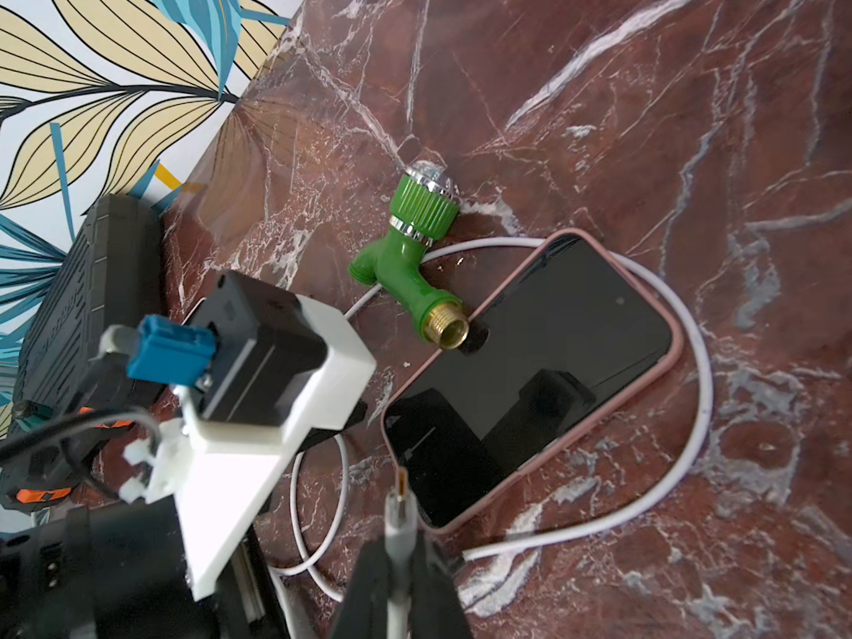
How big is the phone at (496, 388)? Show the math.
Real span: about 14.7 cm
Endpoints: (399, 464), (636, 281)
Apparent span = sqrt((636 - 399)^2 + (464 - 281)^2) = 299 px
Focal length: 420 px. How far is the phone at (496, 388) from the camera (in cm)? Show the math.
Distance from the camera = focal length * real span / apparent span = 420 * 14.7 / 299 = 20.6 cm
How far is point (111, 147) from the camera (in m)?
0.53
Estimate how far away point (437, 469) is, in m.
0.22
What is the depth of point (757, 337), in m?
0.15
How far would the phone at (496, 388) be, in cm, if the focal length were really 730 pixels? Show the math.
Distance from the camera = focal length * real span / apparent span = 730 * 14.7 / 299 = 35.9 cm
